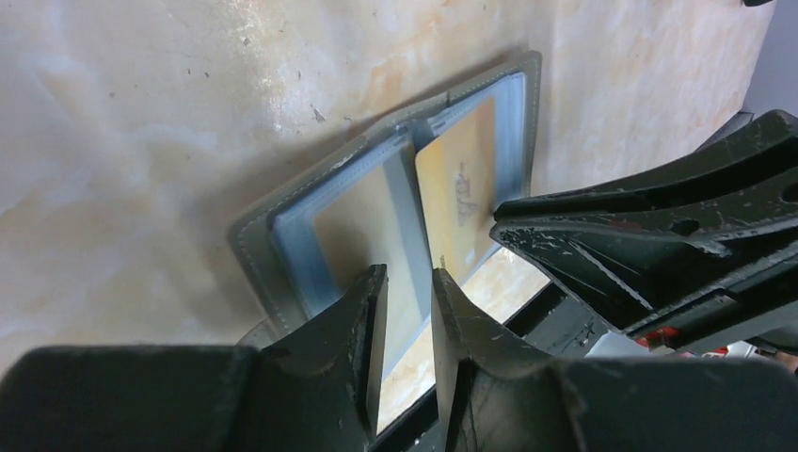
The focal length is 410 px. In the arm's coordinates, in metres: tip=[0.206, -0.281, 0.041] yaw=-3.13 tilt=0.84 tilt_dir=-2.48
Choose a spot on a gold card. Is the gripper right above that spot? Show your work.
Gold card: pixel (455, 162)
Where the gripper would land: (360, 252)
Error right in the picture: about 0.038 m
Error up in the picture: about 0.035 m
Picture right, in the arm's axes = (cos(yaw), sin(yaw)) = (cos(-3.13), sin(-3.13)) = (-1.000, -0.012)
Picture up, in the arm's axes = (-sin(yaw), cos(yaw)) = (0.012, -1.000)
Move = error right * picture right + error up * picture up = 0.038 * (-1.000, -0.012) + 0.035 * (0.012, -1.000) = (-0.038, -0.035) m
Target = tip + move = (0.206, -0.281) + (-0.038, -0.035) = (0.168, -0.316) m
Length of the move = sqrt((-0.038)^2 + (-0.035)^2) = 0.052 m
Lined up (within 0.02 m)? 0.052 >= 0.02, so no
